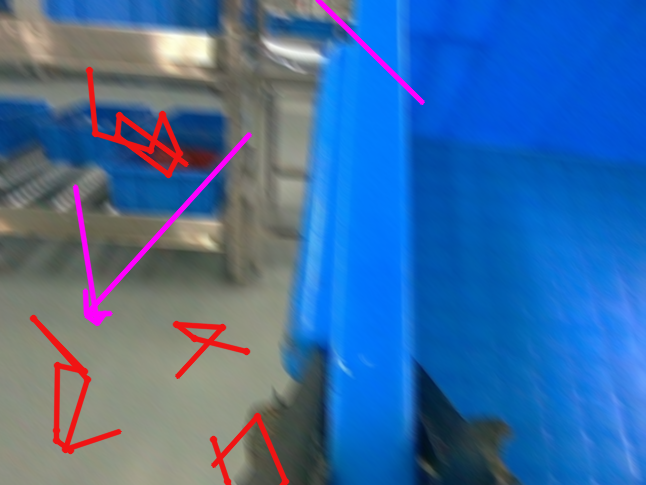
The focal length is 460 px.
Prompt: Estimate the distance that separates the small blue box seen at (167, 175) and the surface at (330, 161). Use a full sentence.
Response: A straight line from the small blue box seen at (167, 175) to the surface at (330, 161) would be 135.1 centimeters long.

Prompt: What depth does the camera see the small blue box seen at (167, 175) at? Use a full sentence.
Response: From where the picture was taken, the small blue box seen at (167, 175) is about 137.6 centimeters away.

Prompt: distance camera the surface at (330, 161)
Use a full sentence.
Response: Seen from the camera, the surface at (330, 161) lies at a depth of 11.8 centimeters.

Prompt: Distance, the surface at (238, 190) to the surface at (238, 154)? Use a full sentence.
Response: The distance from the surface at (238, 190) to the surface at (238, 154) is 12.5 centimeters.

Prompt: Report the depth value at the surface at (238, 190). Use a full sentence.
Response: The surface at (238, 190) has a depth from the camera of 150.4 centimeters.

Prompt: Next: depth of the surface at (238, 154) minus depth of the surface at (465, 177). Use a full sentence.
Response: Behind the surface at (465, 177), at a greater camera distance, sits the surface at (238, 154), by 112.9 centimeters.

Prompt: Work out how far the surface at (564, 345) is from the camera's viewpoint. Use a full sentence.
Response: Relative to the camera, the surface at (564, 345) sits at a depth of 25.3 centimeters.

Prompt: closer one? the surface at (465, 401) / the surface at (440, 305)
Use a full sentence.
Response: Out of the surface at (465, 401) and the surface at (440, 305), closest to the camera is the surface at (465, 401).

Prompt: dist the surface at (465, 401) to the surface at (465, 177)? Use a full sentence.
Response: In the real scene, the surface at (465, 401) and the surface at (465, 177) are separated by 14.7 centimeters, point to point.

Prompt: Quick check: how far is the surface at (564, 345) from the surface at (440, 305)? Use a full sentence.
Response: Going straight from the surface at (564, 345) to the surface at (440, 305) covers 6.9 centimeters.

